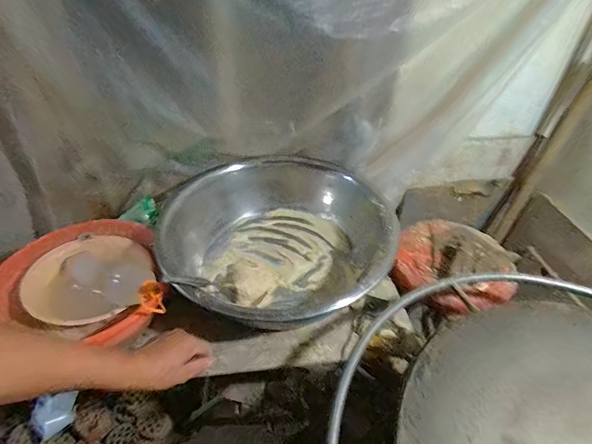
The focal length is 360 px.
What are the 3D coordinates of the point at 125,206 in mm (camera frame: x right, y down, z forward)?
(-524, -49, 1100)

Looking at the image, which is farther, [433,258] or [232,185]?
[232,185]

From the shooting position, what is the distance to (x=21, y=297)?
0.838 metres

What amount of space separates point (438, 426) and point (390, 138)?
0.765m

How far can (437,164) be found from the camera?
3.603ft

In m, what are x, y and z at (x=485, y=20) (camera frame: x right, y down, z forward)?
(0.458, -0.486, 0.866)

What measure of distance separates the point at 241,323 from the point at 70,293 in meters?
0.432

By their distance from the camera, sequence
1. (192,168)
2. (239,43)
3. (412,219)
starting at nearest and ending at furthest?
(239,43) → (192,168) → (412,219)

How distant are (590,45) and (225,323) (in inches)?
49.05

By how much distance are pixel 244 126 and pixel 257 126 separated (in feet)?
0.128

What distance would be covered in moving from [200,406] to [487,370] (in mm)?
1029

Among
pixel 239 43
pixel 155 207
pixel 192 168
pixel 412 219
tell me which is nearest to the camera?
pixel 239 43

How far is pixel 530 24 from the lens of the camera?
845 mm

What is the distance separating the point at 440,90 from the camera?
971mm

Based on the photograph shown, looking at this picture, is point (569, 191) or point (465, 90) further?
point (569, 191)

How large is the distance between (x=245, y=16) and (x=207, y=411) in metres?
1.248

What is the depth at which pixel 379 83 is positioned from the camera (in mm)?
987

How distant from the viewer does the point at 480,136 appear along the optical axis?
44.22 inches

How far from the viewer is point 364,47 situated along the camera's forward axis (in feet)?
3.077

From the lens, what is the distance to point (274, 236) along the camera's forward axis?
3.653 feet

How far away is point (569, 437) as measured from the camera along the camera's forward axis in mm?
520

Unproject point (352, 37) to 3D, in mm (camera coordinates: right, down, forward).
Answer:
(146, -477, 924)

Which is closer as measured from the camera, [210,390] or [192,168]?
[192,168]
